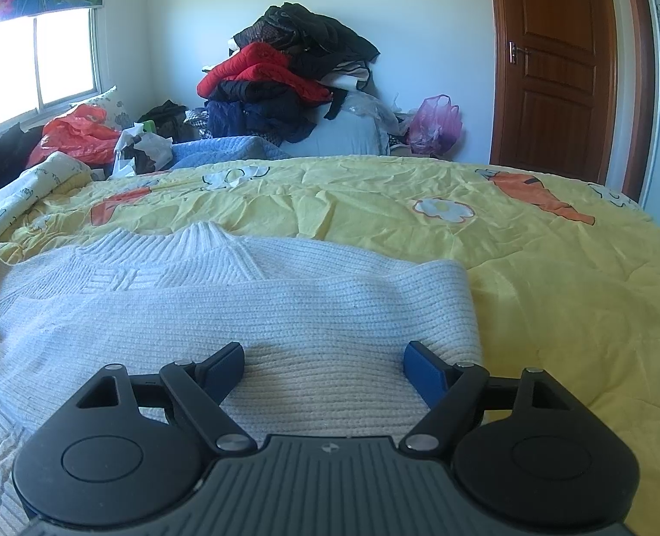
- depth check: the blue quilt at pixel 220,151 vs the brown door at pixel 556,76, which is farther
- The brown door
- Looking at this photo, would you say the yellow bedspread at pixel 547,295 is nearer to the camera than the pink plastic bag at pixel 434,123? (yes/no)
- Yes
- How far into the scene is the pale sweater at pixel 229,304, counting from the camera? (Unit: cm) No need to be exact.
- 18 cm
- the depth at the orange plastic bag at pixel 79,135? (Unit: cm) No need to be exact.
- 66 cm
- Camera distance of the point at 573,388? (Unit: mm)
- 121 mm
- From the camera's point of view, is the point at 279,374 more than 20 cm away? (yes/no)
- No
